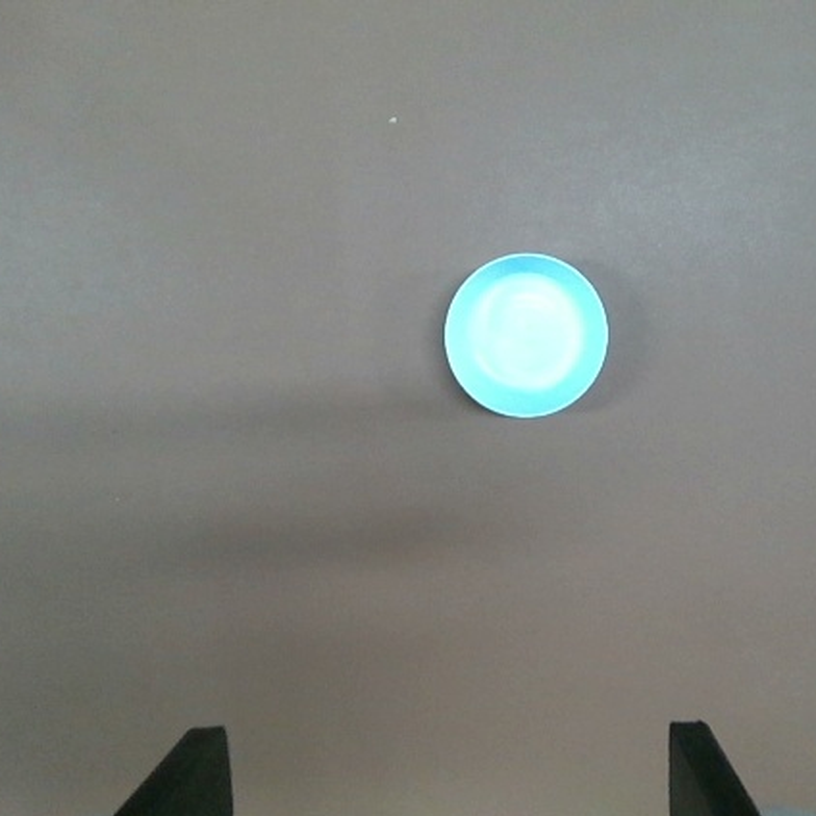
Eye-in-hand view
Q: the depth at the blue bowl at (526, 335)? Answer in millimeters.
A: Around 590 mm.
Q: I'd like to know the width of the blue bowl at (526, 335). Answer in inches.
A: Something like 4.9 in.
